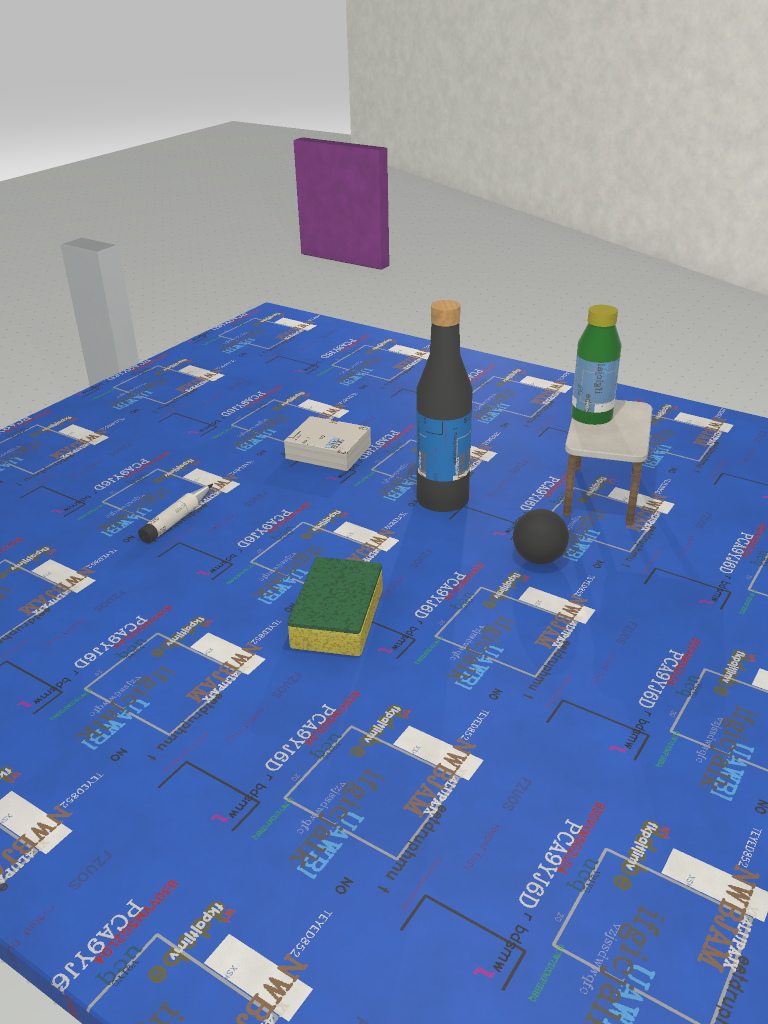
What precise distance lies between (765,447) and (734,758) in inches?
21.21

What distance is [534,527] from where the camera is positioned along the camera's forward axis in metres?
0.94

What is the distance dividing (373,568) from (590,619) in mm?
213

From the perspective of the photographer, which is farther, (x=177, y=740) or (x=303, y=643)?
(x=303, y=643)

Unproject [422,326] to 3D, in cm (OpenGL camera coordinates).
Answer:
(13.9, 66.9, -340.1)

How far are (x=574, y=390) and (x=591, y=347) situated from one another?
0.06m

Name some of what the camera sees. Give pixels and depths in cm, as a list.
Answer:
- sponge (336, 606): 86.7 cm
- bottle (597, 367): 99.8 cm

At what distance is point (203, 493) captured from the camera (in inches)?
42.61

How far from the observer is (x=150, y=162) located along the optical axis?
225.05 inches

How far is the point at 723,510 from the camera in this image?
1.05 meters

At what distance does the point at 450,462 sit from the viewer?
3.363ft

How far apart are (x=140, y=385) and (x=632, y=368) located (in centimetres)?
207.5

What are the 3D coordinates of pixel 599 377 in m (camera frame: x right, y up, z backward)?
(0.229, 0.143, -1.003)

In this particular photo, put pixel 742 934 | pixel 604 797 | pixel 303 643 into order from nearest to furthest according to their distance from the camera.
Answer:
pixel 742 934, pixel 604 797, pixel 303 643

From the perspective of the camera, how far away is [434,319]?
95.8 centimetres

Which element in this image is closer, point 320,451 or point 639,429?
point 639,429

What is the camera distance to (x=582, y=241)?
420.9cm

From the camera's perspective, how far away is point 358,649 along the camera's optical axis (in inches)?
33.52
